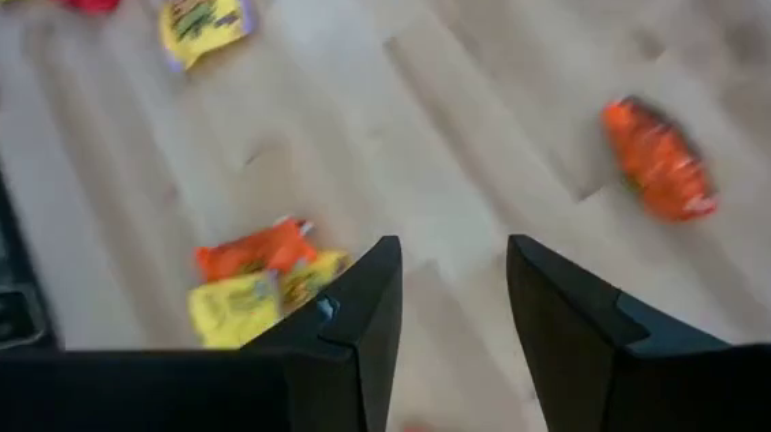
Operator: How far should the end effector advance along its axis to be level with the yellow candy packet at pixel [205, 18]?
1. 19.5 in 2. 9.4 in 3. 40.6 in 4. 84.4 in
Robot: 2
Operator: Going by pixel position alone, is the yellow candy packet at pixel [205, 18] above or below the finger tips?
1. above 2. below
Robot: 1
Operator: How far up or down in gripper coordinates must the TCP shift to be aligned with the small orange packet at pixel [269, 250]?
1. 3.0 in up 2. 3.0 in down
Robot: 2
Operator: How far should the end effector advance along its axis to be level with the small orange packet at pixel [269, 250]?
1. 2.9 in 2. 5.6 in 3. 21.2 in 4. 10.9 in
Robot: 2
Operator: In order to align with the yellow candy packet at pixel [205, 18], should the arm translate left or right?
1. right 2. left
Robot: 2
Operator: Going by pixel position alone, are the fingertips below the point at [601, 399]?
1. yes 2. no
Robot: 2
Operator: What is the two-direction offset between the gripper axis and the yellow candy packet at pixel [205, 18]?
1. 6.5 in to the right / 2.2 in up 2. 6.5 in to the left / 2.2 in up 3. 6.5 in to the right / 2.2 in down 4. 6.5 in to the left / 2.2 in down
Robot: 2
